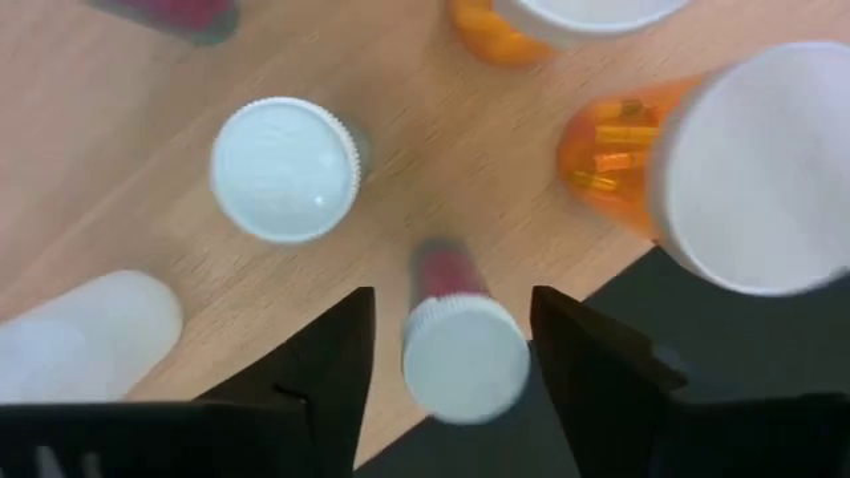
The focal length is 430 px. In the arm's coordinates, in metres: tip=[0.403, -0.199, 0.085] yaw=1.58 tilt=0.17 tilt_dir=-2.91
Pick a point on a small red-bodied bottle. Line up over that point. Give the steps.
Small red-bodied bottle: at (458, 348)
Spot straight below the gripper: (462, 313)
Error right in the image ≈ -0.002 m
Error up in the image ≈ 0.002 m
Image right, in the arm's axes = (cos(yaw), sin(yaw)) = (cos(1.58), sin(1.58)) = (-0.009, 1.000)
Image up, in the arm's axes = (-sin(yaw), cos(yaw)) = (-1.000, -0.009)
Move = error right * image right + error up * image up = -0.002 * (-0.009, 1.000) + 0.002 * (-1.000, -0.009) = (-0.002, -0.002) m
Target = tip + move = (0.403, -0.199) + (-0.002, -0.002) = (0.401, -0.201) m
Length of the move = sqrt((-0.002)^2 + (-0.002)^2) = 0.003 m
Lined up to begin with (within 0.02 m)? 0.003 < 0.02, so yes
